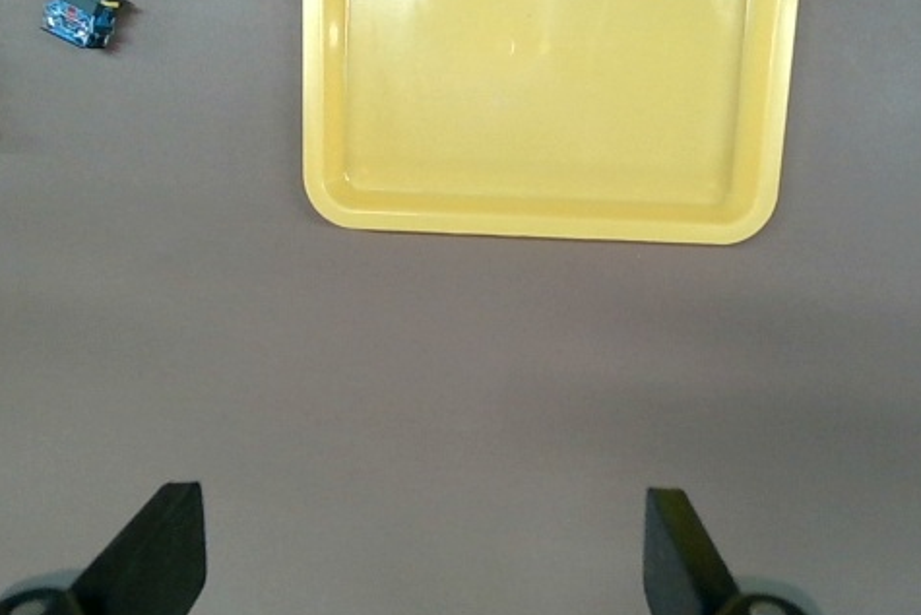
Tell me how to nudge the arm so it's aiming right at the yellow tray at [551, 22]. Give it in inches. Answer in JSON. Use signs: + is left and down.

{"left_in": -2.5, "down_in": -6.4}

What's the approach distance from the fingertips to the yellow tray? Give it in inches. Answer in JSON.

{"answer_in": 15.3}

